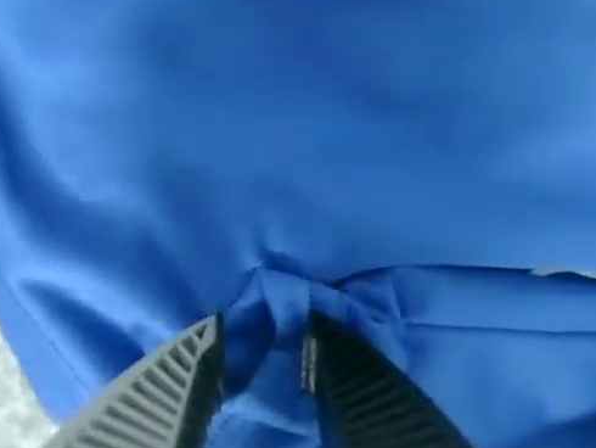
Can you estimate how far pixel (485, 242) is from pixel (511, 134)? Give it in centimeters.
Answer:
2.4 centimetres
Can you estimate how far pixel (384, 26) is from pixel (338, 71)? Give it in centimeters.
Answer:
1.2 centimetres
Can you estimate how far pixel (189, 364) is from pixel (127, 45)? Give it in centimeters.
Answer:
6.4 centimetres
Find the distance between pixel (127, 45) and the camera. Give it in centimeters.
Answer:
10.6 centimetres
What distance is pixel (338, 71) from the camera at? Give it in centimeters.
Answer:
11.2 centimetres
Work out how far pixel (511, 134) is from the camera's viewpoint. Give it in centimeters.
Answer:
11.6 centimetres
